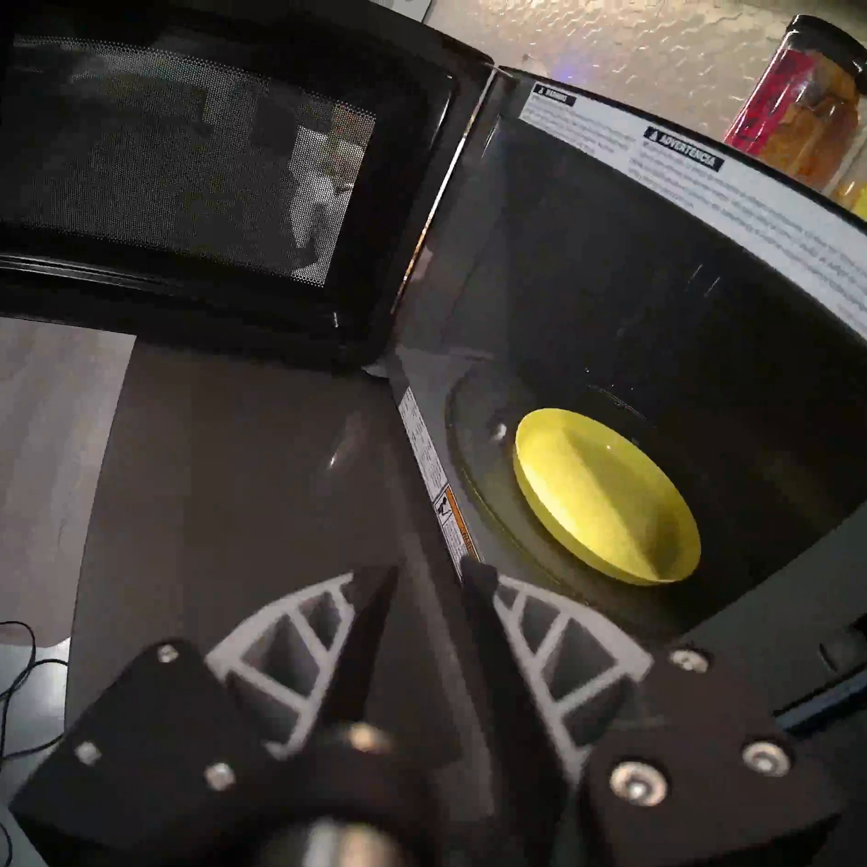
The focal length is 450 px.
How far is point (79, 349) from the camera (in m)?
1.444
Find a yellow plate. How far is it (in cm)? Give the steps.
Position in the image: (593, 488)
Edges: (519, 425), (689, 574)
Size in the image = sqrt((689 - 519)**2 + (574 - 425)**2) = 226 px
Actual size ~ 18.0 cm
Distance from the camera = focal length * actual size / size in the image = 450 * 18.0 / 226 = 35.8 cm
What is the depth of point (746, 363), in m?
0.449
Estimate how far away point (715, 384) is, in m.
0.490
